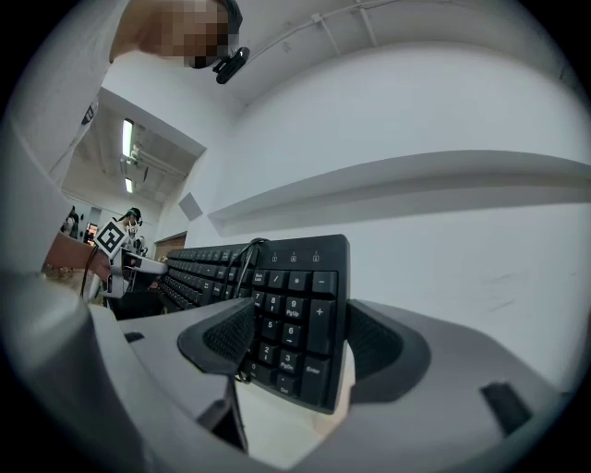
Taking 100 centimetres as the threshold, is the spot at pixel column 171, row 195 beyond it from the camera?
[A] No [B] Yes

B

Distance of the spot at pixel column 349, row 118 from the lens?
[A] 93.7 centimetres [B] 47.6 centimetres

B

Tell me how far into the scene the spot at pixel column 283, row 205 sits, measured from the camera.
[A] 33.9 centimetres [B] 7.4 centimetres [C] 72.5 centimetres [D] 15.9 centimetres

C

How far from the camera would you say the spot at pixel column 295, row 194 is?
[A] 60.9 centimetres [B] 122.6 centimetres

A

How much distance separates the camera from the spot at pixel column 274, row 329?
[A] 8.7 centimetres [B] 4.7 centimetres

A

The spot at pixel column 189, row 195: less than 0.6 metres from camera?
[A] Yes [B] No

B

